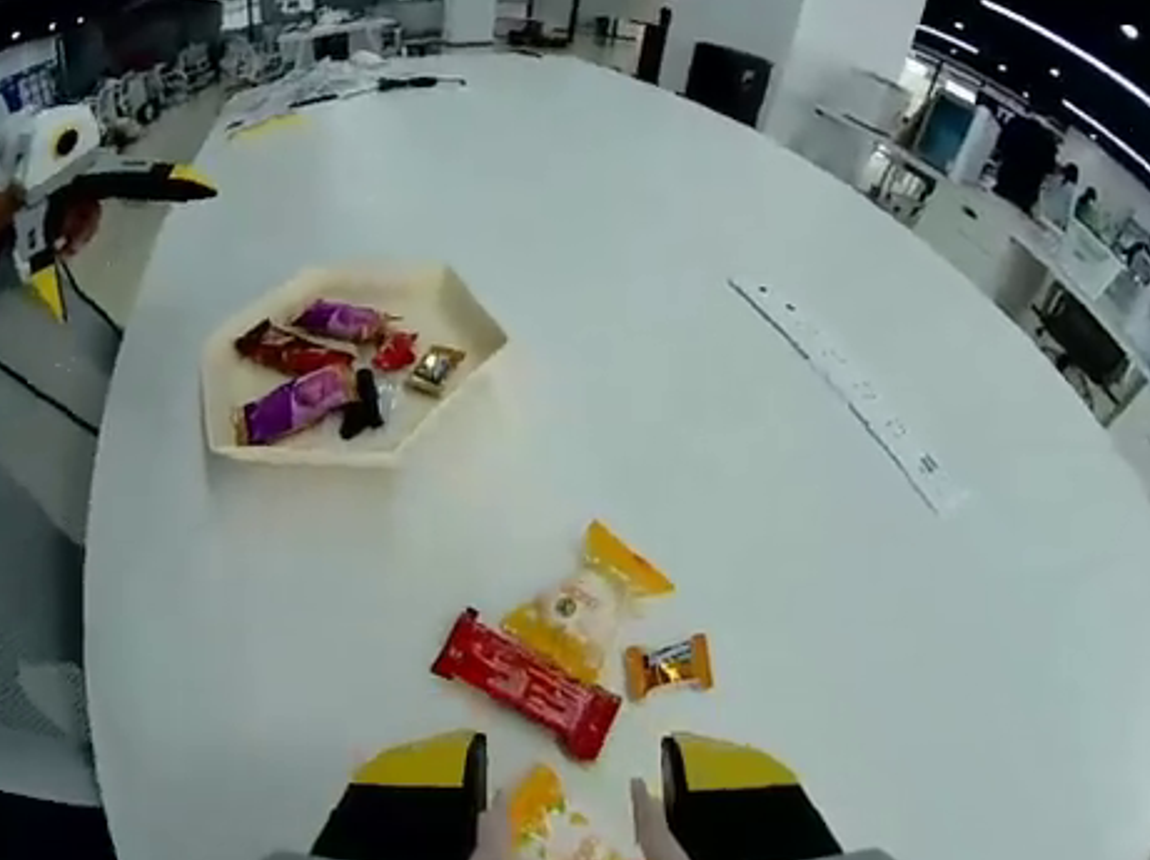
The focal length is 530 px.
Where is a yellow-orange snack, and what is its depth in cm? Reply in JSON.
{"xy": [572, 621], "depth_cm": 24.0}
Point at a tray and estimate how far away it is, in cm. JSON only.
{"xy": [432, 302], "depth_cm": 37.3}
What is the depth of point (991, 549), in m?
0.329
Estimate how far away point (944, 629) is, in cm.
28.2
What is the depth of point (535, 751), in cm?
21.8
